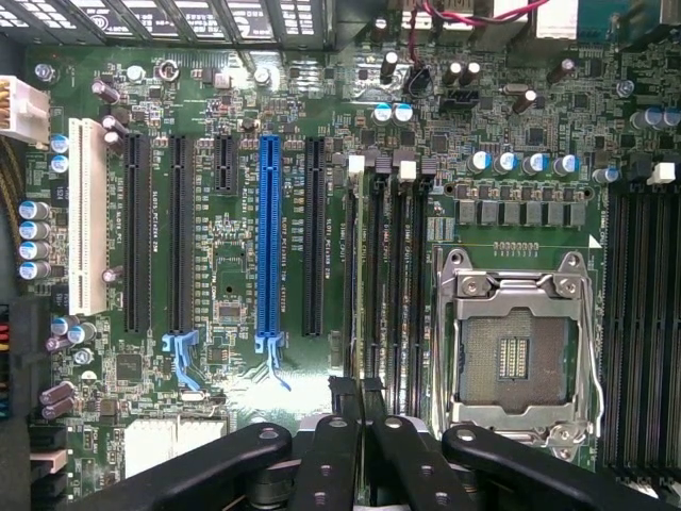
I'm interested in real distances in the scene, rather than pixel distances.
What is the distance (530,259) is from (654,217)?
0.203 feet

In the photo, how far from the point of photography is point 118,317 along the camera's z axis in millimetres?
198

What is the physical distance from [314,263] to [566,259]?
121 mm

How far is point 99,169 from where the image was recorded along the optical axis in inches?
7.45

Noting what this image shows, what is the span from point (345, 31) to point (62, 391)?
0.213 meters

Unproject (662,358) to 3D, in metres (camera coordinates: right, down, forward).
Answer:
(0.156, 0.047, 0.200)

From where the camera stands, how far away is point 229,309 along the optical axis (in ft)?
0.652

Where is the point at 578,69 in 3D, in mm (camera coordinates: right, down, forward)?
(114, -91, 198)

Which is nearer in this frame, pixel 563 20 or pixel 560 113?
pixel 563 20

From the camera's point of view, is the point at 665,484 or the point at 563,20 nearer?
the point at 563,20

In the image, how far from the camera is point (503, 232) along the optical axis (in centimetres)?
19.9

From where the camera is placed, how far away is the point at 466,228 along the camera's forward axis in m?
0.199

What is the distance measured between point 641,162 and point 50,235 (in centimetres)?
27.3

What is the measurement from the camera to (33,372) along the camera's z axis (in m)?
0.184

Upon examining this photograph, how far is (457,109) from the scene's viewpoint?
0.647 ft

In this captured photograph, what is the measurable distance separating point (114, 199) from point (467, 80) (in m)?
0.173

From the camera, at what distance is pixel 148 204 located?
0.640 feet

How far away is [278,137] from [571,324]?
16.4cm

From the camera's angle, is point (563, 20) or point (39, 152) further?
point (39, 152)

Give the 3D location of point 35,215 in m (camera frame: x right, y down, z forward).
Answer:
(-0.139, -0.020, 0.189)

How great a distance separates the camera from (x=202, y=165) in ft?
0.643
